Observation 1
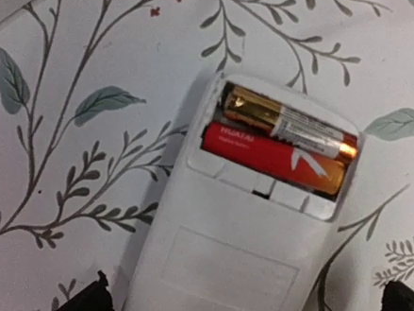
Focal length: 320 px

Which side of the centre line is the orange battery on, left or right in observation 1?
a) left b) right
b) right

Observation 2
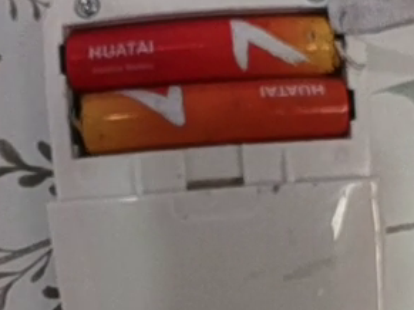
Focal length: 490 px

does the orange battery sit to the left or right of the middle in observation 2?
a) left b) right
b) right

